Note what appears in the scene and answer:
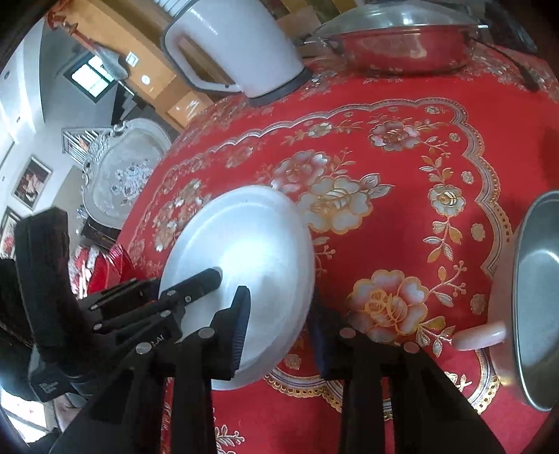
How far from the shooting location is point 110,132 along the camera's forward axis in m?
0.607

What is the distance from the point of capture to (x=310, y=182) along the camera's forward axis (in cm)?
18.3

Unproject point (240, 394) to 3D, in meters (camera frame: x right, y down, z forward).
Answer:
(-0.027, 0.115, 0.125)

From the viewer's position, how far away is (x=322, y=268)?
140 mm

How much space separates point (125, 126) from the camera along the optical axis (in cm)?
62.5

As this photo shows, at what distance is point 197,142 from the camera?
429mm

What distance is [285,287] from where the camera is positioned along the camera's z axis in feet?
0.455

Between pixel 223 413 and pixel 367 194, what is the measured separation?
201 mm

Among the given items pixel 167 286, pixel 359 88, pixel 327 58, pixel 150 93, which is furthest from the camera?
pixel 150 93

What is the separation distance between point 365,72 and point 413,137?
170 millimetres

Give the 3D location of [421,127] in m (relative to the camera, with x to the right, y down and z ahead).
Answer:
(0.129, -0.098, 0.142)

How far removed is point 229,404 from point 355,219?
6.58 inches

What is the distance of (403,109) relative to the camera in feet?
0.533

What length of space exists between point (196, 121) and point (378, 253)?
65.4 centimetres

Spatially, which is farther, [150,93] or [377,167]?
[150,93]

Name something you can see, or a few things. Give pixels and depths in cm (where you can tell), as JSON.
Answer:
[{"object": "white chair", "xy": [122, 175], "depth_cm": 70.2}, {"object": "pink-handled metal bowl", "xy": [538, 300]}]

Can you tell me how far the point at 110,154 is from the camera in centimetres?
64.2
